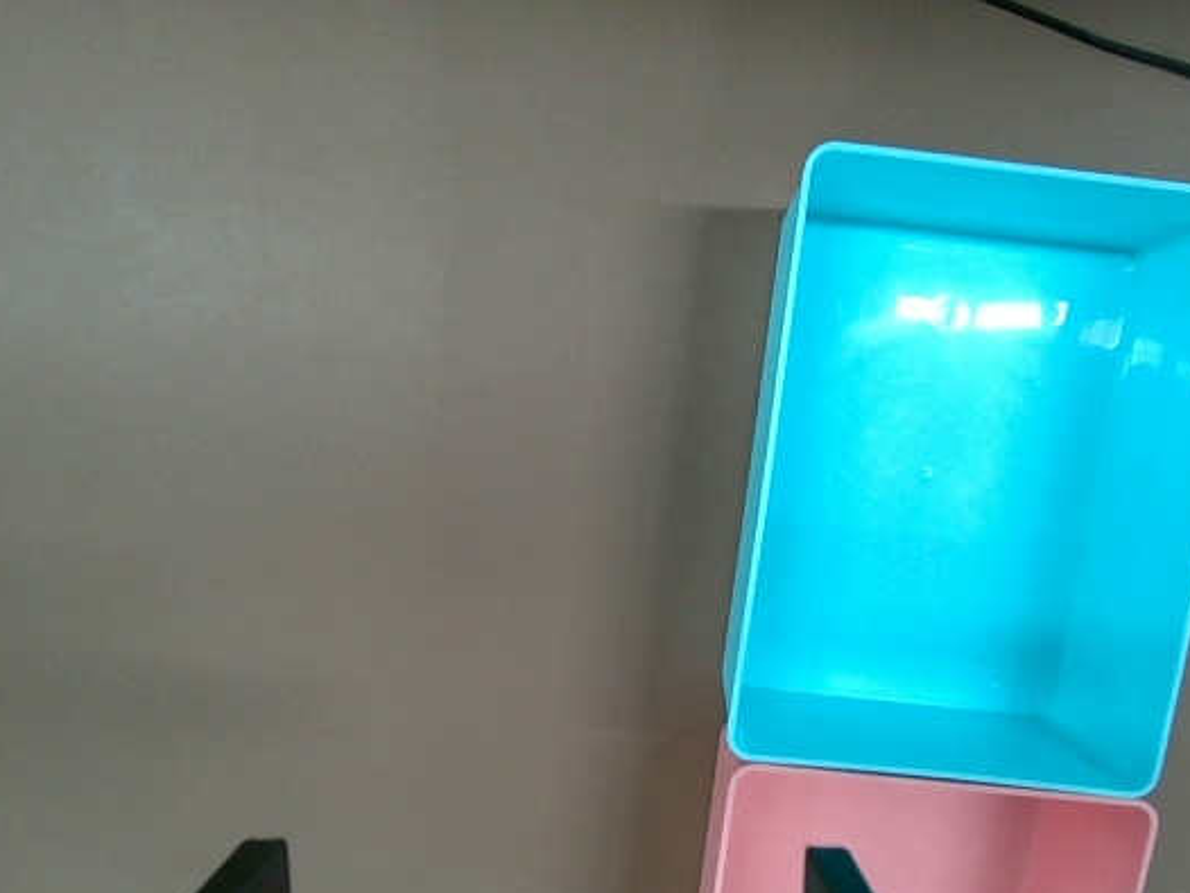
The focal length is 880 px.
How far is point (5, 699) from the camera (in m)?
0.57
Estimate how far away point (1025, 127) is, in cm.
51.6
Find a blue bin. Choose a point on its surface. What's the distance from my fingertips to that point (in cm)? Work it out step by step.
Where the fingertips would meet: at (554, 864), depth ≈ 16.4 cm
Blue bin: at (1010, 349), depth ≈ 54.0 cm
Forward = object depth − fingertip depth = 54.0 − 16.4 = 37.6 cm
Right of the fingertips ≈ 25.8 cm
Down from the fingertips ≈ -18.2 cm
Straight-line distance = √(forward² + right² + down²) = √(37.6² + 25.8² + (-18.2)²) = 49.1 cm
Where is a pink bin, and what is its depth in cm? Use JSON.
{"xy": [1010, 880], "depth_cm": 59.4}
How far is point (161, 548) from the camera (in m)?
0.56
